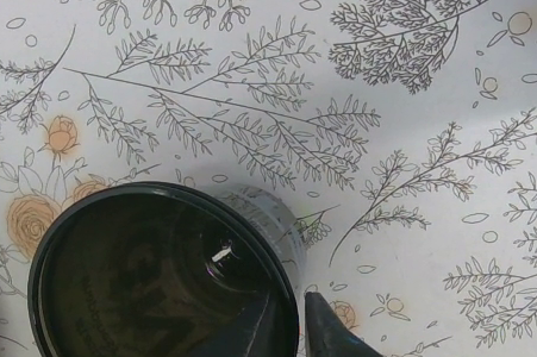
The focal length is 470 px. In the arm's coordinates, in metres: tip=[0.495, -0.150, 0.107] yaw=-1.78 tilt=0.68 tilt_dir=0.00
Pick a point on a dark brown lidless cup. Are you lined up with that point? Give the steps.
Dark brown lidless cup: at (145, 267)
Spot straight below the gripper: (290, 301)
Gap right in the picture: about -0.072 m
Gap up in the picture: about -0.003 m
Picture right, in the arm's axes = (cos(yaw), sin(yaw)) = (cos(-1.78), sin(-1.78)) = (-0.208, -0.978)
Picture up, in the arm's axes = (-sin(yaw), cos(yaw)) = (0.978, -0.208)
Move = gap right * picture right + gap up * picture up = -0.072 * (-0.208, -0.978) + (-0.003) * (0.978, -0.208) = (0.012, 0.071) m
Goal = tip + move = (0.495, -0.150) + (0.012, 0.071) = (0.507, -0.079) m
Distance to move = sqrt(0.012^2 + 0.071^2) = 0.072 m
Lined up (within 0.02 m)? 0.072 >= 0.02, so no
